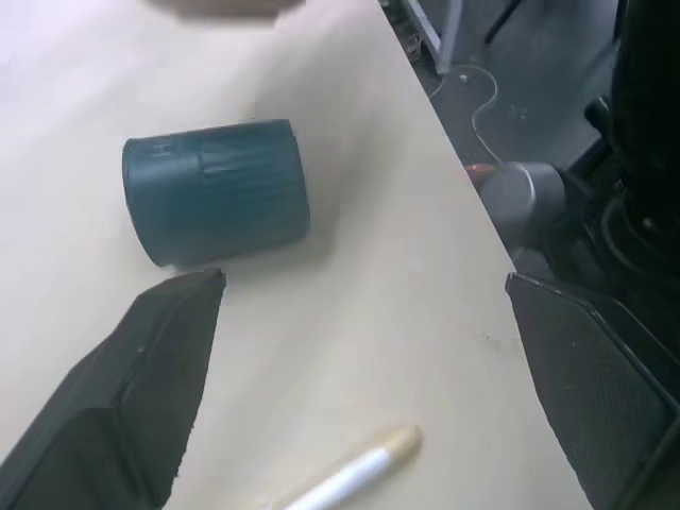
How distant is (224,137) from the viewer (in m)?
0.18

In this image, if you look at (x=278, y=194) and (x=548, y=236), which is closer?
(x=278, y=194)

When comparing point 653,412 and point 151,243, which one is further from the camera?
point 151,243

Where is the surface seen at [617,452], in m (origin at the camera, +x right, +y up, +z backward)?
(0.043, -0.030, -0.064)

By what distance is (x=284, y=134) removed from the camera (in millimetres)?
183

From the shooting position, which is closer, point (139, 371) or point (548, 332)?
point (139, 371)

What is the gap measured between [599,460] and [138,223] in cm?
16.8

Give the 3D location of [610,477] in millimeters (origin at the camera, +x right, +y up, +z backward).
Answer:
(43, -35, -65)

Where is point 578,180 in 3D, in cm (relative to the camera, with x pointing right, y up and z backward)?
(24.9, 8.0, -43.4)

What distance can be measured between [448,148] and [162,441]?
0.25 m

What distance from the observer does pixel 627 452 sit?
6.2 centimetres

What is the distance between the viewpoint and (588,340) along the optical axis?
2.78 inches

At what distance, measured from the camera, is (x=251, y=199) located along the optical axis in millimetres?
179

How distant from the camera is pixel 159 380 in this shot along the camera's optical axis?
0.214 feet

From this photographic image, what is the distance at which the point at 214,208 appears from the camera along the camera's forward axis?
176 mm

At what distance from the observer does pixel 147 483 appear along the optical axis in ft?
0.21

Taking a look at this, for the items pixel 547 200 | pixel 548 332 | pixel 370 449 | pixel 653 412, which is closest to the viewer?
pixel 653 412

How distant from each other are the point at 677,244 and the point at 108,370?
0.40 metres

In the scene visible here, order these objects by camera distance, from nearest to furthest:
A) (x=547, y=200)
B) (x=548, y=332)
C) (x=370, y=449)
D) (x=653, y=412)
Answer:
1. (x=653, y=412)
2. (x=548, y=332)
3. (x=370, y=449)
4. (x=547, y=200)

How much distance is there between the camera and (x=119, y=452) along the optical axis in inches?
2.31

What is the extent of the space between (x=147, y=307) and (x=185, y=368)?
0.01 metres

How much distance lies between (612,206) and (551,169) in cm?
9.0
